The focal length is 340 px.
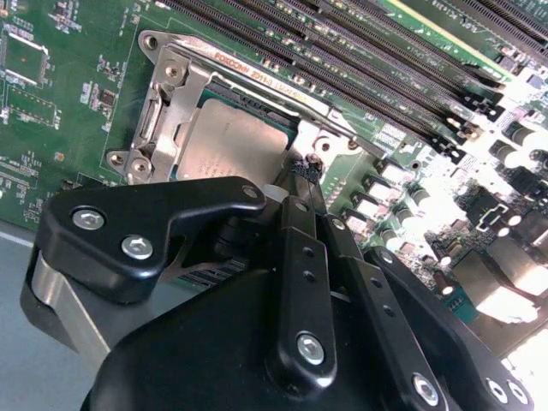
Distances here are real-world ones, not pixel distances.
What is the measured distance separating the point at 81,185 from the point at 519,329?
229mm

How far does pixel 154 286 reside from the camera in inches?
2.90

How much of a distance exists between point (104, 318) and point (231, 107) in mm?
96

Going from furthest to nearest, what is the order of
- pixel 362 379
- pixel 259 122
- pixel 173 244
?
pixel 259 122, pixel 173 244, pixel 362 379

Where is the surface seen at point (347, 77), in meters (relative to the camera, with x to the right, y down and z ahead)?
(0.030, -0.051, 0.136)

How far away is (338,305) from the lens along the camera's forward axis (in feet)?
0.292

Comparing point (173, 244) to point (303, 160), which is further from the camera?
point (303, 160)

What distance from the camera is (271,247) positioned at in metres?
0.106

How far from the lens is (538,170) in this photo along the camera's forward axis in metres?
0.156

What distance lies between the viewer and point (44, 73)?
14.0cm

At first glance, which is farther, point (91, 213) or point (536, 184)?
point (536, 184)

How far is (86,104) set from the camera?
0.146m

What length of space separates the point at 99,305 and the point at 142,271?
0.037 ft

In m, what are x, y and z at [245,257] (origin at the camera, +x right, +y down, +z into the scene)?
(-0.009, 0.018, 0.111)

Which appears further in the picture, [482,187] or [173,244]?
[482,187]

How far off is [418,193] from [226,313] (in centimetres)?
12.3

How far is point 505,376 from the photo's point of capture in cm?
8.5

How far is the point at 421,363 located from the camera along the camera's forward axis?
0.072 metres

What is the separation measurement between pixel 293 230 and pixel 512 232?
5.37 inches

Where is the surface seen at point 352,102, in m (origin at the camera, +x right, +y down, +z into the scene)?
(0.033, -0.042, 0.141)

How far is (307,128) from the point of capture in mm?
142

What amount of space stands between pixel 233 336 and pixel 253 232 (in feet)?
0.153

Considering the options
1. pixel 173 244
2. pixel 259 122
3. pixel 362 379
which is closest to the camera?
pixel 362 379
